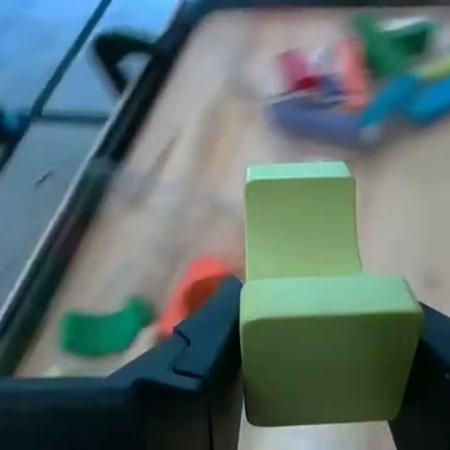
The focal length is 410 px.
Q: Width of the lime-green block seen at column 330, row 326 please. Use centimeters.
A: Around 3.1 centimeters
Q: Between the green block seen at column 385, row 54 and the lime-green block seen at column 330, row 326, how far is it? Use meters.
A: Around 0.352 meters
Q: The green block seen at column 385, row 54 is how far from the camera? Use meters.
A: Around 0.362 meters
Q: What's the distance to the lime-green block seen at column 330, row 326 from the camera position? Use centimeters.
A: Around 7.1 centimeters
